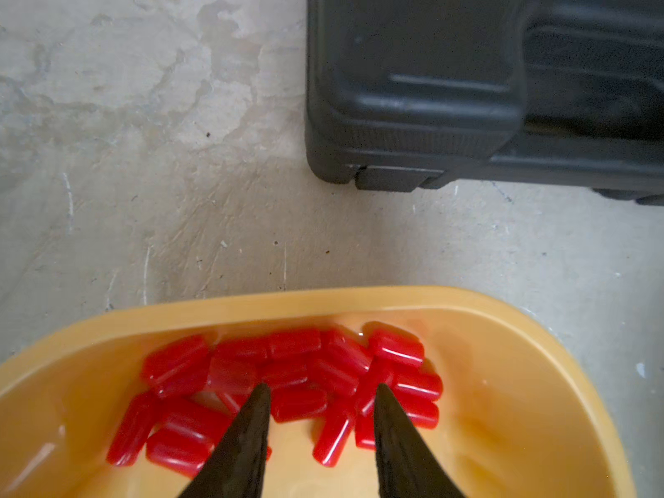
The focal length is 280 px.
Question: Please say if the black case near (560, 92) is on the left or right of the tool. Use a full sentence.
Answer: To line up with the black case, the gripper must shift right.

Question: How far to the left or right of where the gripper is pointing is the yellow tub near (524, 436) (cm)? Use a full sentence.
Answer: The lateral offset of the yellow tub from the gripper fingertips is 6.5 centimetres to the right.

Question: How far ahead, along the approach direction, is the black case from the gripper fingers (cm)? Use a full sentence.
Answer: In the gripper's forward direction, the gap from the tips to the black case measures 8.0 centimetres.

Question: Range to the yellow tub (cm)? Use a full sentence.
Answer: The camera is separated from the yellow tub by 9.0 centimetres.

